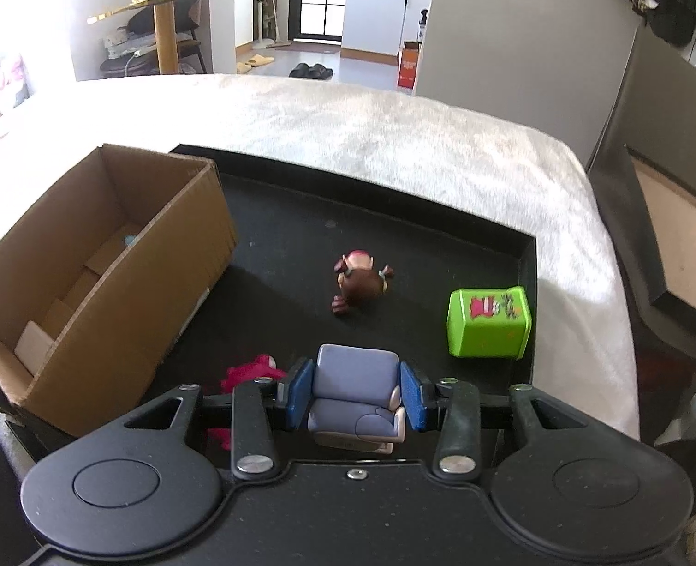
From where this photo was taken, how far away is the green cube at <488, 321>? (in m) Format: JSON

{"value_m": 0.197}

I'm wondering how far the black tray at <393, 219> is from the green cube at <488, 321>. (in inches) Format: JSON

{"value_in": 5.8}

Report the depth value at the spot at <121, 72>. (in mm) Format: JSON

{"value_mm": 1045}

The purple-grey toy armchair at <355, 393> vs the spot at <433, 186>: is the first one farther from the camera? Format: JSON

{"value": false}

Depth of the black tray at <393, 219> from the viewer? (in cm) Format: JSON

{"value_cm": 31.1}

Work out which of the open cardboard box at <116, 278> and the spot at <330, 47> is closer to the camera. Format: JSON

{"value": "open cardboard box at <116, 278>"}

